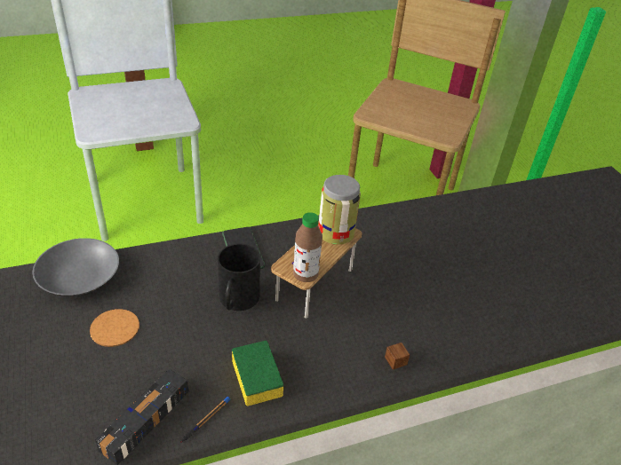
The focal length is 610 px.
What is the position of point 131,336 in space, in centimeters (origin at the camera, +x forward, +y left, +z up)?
(121.8, 35.6, -20.8)

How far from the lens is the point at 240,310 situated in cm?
129.1

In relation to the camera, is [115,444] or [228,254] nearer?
[115,444]

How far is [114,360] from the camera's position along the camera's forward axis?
46.37 inches

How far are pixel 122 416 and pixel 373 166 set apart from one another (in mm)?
2096

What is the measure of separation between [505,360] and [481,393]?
2.305ft

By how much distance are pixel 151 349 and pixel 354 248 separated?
18.85 inches

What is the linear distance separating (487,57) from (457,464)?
2065 millimetres

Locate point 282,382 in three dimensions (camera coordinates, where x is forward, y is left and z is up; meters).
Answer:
(1.120, 0.052, -0.276)

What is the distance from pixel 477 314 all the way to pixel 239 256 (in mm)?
537

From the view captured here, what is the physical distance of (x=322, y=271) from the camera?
1.243 m

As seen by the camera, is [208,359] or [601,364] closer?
[601,364]

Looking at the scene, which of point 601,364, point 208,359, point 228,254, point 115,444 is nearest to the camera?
point 601,364

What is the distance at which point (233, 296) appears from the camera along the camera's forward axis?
1265 mm

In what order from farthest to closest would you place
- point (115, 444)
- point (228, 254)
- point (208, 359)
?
point (228, 254)
point (208, 359)
point (115, 444)

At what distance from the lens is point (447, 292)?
137.4 centimetres

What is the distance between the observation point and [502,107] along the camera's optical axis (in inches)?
79.21

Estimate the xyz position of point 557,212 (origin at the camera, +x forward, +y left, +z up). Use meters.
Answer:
(1.628, -0.669, 0.054)

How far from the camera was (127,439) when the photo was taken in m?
1.017

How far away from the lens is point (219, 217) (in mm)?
2576

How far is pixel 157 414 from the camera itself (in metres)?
1.068

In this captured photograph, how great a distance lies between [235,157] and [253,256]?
66.82 inches
